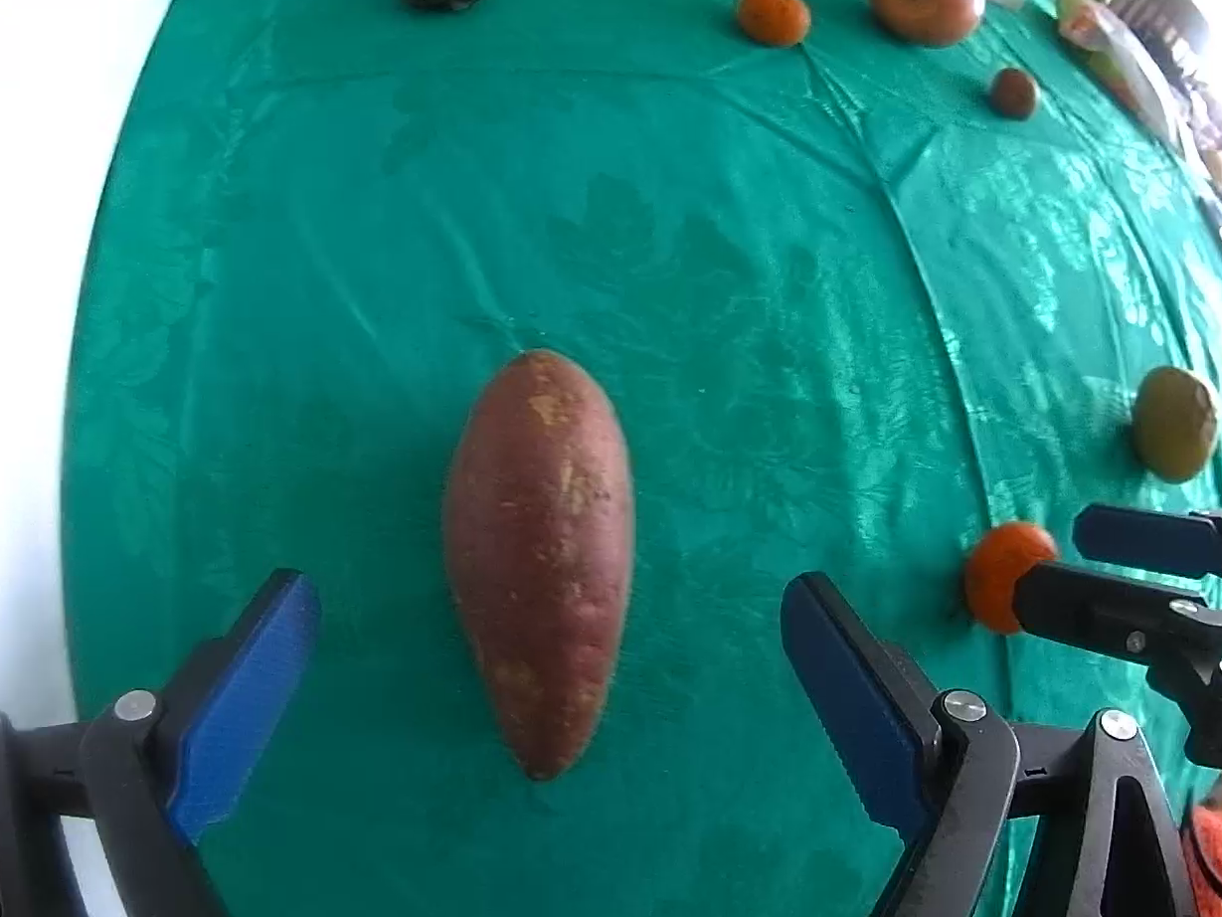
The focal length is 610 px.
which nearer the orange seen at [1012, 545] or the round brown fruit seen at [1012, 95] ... orange
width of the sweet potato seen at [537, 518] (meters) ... 0.04
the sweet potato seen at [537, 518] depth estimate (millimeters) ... 109
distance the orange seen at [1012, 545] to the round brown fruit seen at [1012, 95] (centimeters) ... 26
